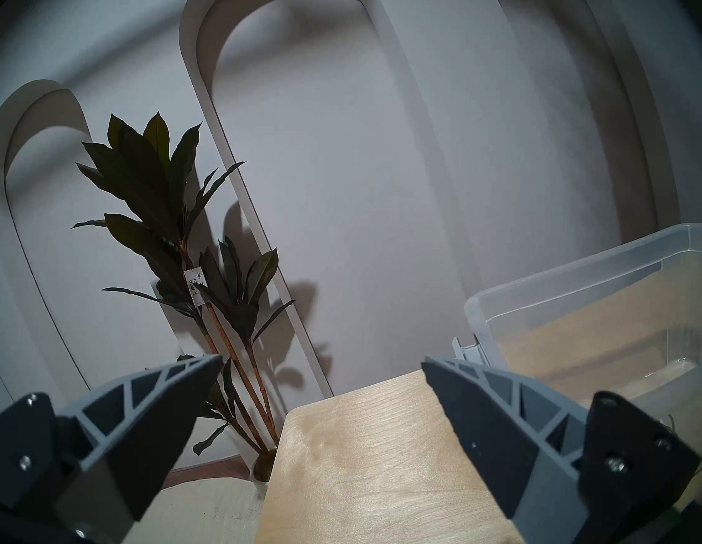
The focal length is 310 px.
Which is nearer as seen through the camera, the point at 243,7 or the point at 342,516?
the point at 342,516

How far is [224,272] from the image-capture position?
1.151m

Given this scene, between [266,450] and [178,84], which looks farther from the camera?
[266,450]

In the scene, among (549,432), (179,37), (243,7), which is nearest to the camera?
(549,432)

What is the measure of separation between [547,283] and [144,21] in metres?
1.604

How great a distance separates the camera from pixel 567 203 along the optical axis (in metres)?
1.250

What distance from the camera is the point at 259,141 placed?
50.68 inches

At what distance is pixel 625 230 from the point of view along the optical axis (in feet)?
4.919

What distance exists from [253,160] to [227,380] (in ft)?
3.032

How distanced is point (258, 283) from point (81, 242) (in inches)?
39.62

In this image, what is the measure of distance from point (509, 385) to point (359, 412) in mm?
414

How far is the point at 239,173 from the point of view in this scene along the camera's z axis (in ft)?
4.191

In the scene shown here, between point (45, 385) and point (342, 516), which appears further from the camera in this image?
point (45, 385)

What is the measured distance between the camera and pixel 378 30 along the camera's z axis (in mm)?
1203

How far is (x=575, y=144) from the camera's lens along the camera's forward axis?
4.578 feet

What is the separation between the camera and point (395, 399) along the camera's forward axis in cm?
45.5

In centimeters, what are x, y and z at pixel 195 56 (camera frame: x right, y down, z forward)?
(-67.4, -95.9, 117.7)

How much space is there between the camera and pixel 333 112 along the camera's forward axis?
1.287 metres

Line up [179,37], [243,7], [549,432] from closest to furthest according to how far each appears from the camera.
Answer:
[549,432]
[179,37]
[243,7]

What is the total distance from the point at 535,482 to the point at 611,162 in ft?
6.572

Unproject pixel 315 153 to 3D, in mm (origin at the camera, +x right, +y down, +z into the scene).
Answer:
(-150, -522, 1313)

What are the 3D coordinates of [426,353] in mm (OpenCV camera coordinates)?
(384, 404, 1520)

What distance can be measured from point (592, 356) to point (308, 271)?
1.159 metres
